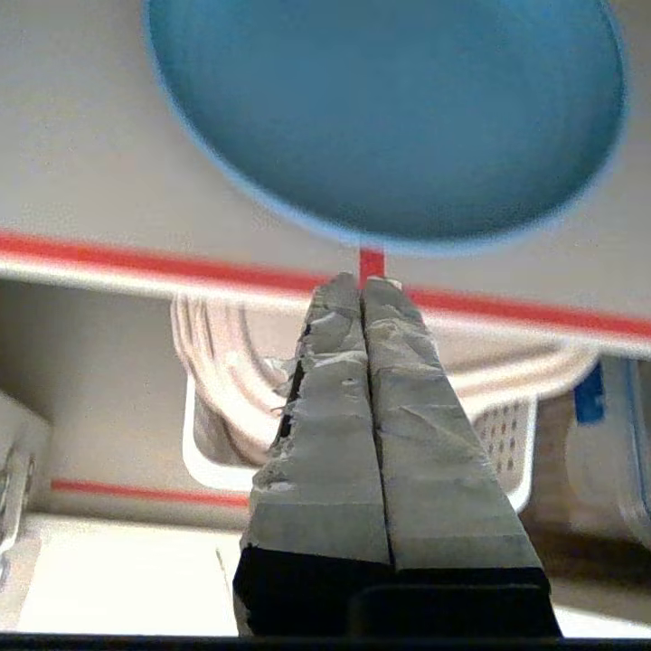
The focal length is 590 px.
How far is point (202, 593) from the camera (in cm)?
62.1
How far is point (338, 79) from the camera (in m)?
0.25
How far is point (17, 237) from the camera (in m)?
0.21
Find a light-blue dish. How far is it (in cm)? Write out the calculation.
Location: (411, 118)
Opposite edges: (187, 126), (620, 126)
Size in the image = 620 - 187 = 433 px
Physical size: about 17.5 cm
Depth = focal length * physical size / size in the image = 590 * 17.5 / 433 = 23.8 cm
